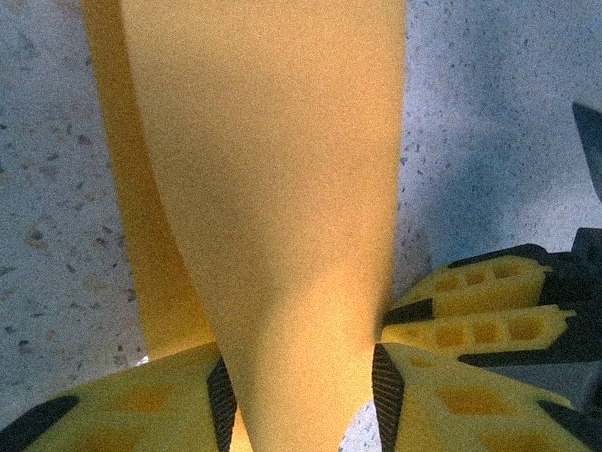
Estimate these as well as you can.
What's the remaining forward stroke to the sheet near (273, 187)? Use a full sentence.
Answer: In the pointing direction, the distance still to close between the jaws and the sheet near (273, 187) is 3.1cm.
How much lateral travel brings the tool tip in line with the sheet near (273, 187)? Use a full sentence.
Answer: The sideways correction needed to align the end effector with the sheet near (273, 187) is 1.0cm to the left.
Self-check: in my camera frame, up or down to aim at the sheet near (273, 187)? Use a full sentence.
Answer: For pointing at the sheet near (273, 187), the required shift in the wrist image is up.
